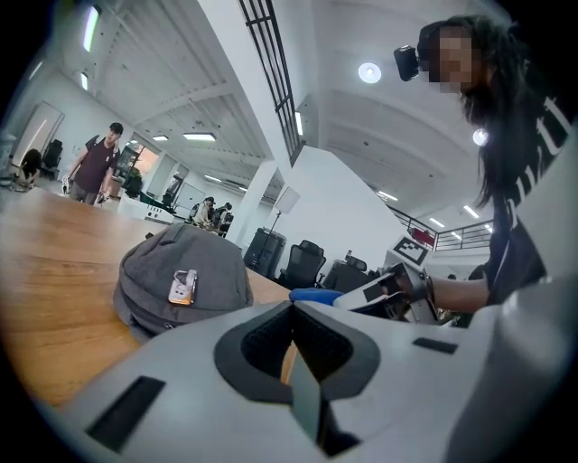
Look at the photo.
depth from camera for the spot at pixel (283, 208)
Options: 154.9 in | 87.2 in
87.2 in
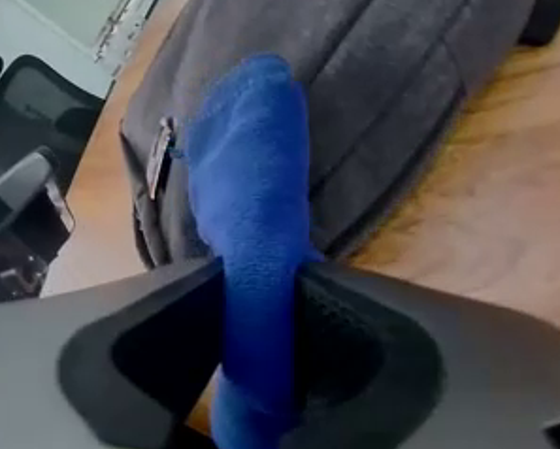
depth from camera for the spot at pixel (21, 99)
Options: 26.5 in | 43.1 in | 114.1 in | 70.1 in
26.5 in
